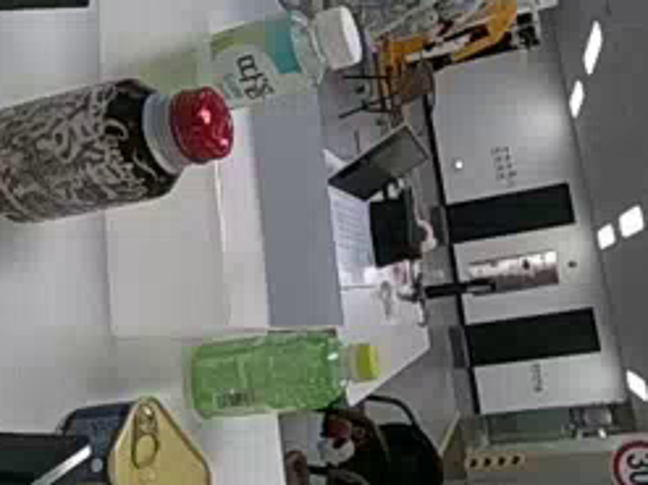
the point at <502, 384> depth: 861.4 cm.
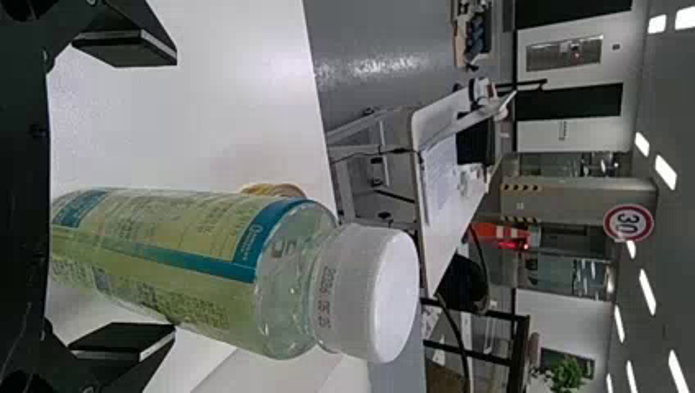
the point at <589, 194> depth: 646.7 cm.
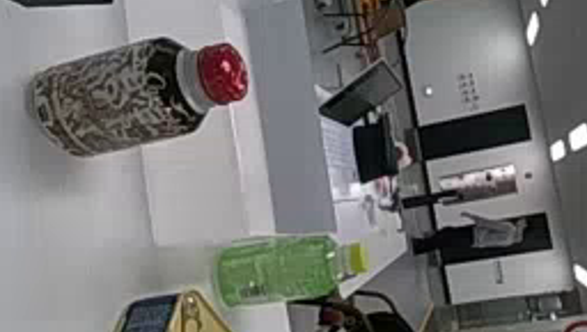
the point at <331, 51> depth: 469.1 cm.
